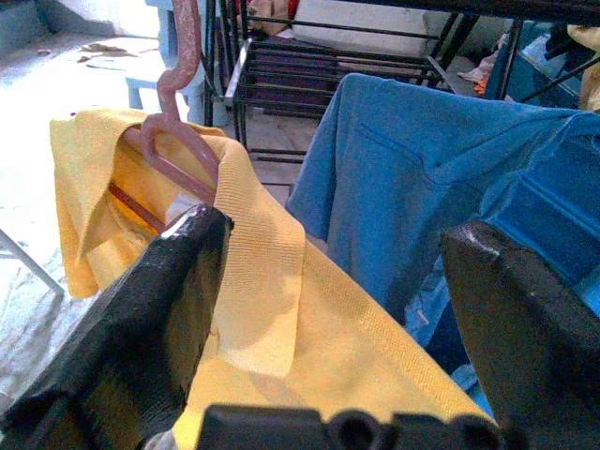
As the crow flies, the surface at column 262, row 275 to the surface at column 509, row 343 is 97 millimeters.
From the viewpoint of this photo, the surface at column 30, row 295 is 970 millimeters away.
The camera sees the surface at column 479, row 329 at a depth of 84 millimeters.
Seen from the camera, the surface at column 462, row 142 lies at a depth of 269 millimeters.
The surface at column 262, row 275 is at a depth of 153 millimeters.
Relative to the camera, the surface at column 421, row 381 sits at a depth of 153 millimeters.
